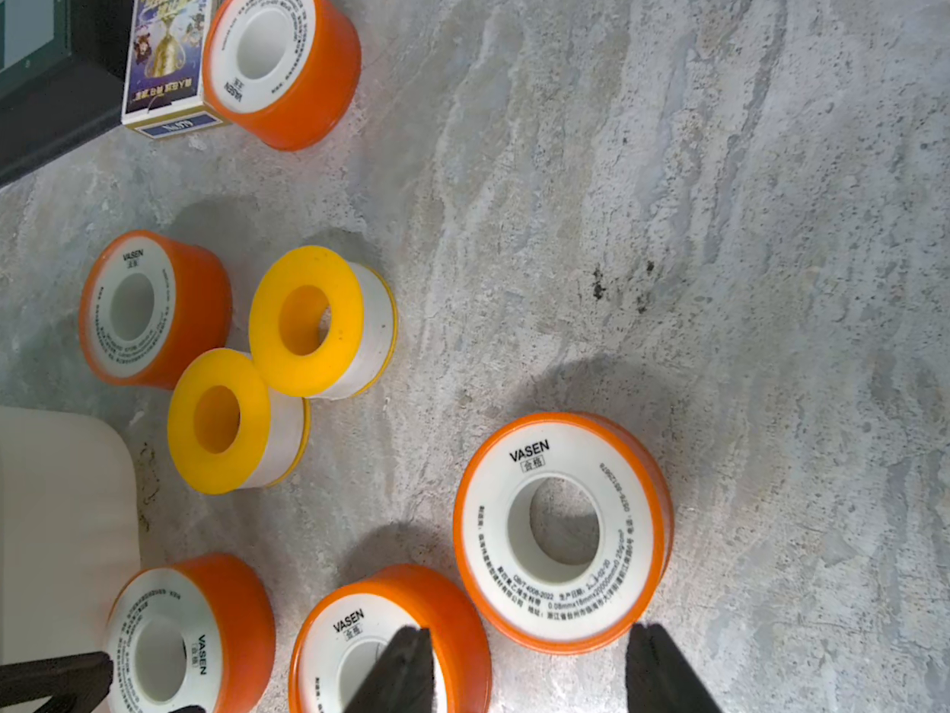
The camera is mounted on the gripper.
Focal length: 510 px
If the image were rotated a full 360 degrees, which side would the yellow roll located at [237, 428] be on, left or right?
Left
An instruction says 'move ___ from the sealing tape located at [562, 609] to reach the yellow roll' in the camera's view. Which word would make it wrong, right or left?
Right
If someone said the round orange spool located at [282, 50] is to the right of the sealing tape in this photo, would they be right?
No
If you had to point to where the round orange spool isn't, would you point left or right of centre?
Right
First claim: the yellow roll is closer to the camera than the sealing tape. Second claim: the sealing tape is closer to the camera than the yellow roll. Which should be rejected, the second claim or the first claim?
The first claim
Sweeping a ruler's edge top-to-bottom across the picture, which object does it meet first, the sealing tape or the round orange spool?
The round orange spool
